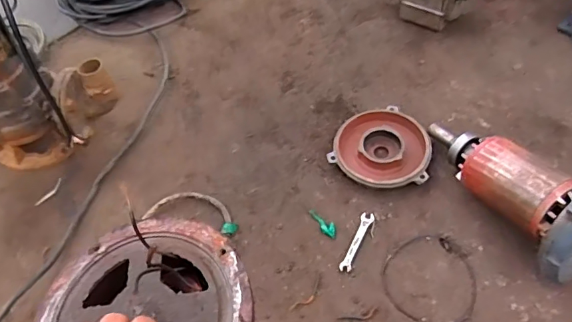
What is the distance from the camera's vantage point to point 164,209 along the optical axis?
0.870 meters

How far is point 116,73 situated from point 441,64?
29.68 inches

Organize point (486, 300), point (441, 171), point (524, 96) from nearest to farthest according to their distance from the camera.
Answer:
point (486, 300)
point (441, 171)
point (524, 96)

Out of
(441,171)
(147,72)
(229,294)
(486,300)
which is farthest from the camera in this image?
(147,72)

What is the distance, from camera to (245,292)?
39.5cm

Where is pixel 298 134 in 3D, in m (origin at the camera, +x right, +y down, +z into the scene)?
(0.027, -0.056, 0.959)

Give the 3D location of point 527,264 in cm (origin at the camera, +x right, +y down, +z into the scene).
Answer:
(39.0, 16.7, 74.9)

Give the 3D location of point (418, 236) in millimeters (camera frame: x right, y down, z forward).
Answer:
(230, 132, 808)

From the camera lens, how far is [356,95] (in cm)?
99.9

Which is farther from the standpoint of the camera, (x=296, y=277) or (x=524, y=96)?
(x=524, y=96)

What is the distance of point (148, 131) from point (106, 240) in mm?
566

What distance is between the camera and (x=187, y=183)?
0.903 metres

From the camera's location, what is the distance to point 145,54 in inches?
43.56

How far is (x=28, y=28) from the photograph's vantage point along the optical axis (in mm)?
1082

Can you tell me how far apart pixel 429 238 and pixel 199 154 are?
1.542 ft

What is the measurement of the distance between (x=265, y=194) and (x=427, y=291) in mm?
335

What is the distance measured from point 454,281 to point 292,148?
390 mm

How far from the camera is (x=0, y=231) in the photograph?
0.851m

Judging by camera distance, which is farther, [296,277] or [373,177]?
[373,177]

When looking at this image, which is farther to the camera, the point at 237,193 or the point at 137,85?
the point at 137,85

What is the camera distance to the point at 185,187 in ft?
2.947

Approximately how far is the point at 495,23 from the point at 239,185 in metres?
0.777

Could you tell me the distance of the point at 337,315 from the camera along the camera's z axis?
2.431ft
